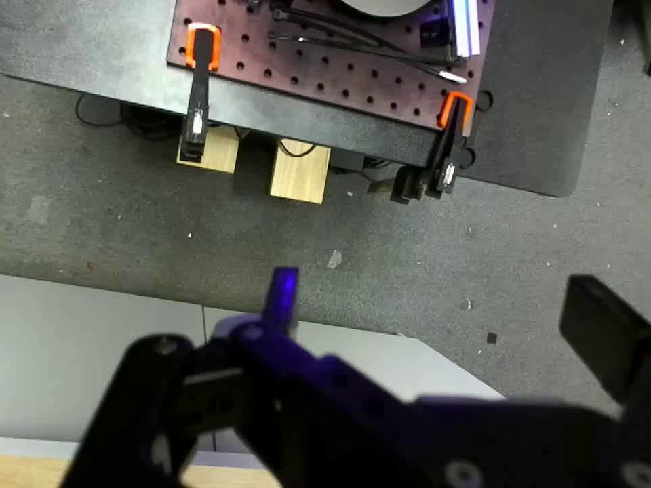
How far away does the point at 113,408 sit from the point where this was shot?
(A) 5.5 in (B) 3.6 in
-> (B)
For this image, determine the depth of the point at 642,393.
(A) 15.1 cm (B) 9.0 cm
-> (B)
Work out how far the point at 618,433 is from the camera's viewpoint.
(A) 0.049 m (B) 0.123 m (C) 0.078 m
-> (C)
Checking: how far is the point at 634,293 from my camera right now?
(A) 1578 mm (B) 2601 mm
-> (A)
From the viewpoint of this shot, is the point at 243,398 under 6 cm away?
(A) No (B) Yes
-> (A)
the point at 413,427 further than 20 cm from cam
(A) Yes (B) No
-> (B)
